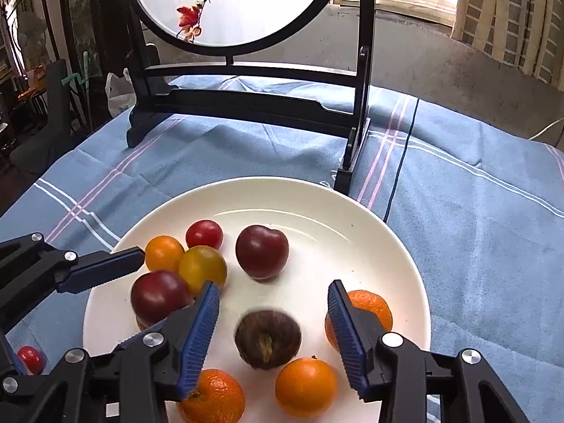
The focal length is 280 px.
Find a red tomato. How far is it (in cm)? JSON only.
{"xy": [206, 232], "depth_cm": 22.4}
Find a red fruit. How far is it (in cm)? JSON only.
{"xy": [261, 248], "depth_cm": 20.2}
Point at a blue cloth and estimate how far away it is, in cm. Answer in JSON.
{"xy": [498, 224], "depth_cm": 24.3}
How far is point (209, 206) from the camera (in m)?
0.258
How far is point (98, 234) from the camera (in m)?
0.269
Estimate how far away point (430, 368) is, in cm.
6.6
